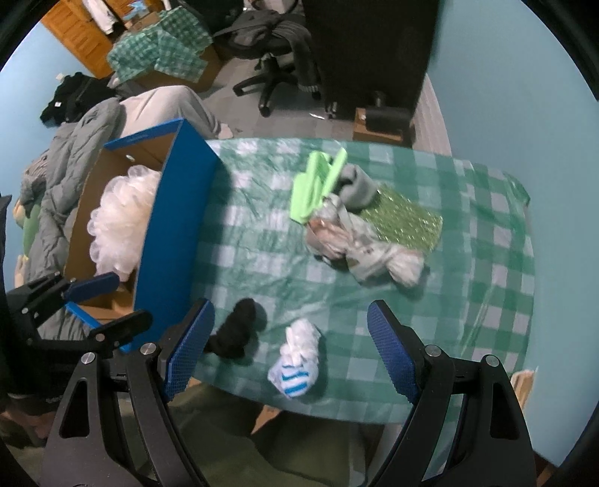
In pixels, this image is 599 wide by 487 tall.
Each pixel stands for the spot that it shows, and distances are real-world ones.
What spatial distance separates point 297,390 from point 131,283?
332mm

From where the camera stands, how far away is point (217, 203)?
1.132 ft

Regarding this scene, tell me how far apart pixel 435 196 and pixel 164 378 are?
13.70 inches

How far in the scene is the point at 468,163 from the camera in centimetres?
27.5

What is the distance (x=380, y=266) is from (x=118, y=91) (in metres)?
2.37

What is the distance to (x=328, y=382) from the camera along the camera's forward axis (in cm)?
25.3

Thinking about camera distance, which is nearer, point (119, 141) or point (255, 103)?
point (119, 141)

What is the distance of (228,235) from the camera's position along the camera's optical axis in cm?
32.8

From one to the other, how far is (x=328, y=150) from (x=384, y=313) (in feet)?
0.94

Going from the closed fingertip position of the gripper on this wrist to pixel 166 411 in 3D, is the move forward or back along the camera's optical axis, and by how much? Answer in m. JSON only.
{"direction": "back", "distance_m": 0.081}

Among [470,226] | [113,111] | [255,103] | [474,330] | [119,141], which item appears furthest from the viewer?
[255,103]

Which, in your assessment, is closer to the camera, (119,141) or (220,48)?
(119,141)

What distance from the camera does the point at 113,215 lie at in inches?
9.24

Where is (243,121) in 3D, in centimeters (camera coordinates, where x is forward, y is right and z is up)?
(129.4, -28.8, 75.8)

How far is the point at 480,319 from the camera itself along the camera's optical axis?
0.22 m

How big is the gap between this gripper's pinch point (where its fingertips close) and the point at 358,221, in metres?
0.15

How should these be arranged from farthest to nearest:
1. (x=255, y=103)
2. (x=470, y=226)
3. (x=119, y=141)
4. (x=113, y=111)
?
(x=255, y=103) > (x=113, y=111) > (x=119, y=141) > (x=470, y=226)

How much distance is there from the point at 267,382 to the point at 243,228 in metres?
0.22

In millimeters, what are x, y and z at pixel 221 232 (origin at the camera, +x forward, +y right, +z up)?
(332, -100, 15)

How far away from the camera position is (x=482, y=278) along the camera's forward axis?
236 mm

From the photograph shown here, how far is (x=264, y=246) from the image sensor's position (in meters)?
0.31

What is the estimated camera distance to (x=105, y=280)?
0.525ft

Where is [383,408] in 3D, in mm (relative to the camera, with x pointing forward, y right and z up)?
(226, 122, -216)

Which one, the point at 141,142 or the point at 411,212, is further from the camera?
the point at 141,142

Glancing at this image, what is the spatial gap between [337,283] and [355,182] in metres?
0.13

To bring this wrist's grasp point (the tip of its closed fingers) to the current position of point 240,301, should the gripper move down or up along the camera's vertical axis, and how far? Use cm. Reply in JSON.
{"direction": "down", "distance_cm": 3.8}

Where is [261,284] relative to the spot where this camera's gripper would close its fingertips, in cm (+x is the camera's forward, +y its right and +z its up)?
(17.2, -3.9, -1.9)
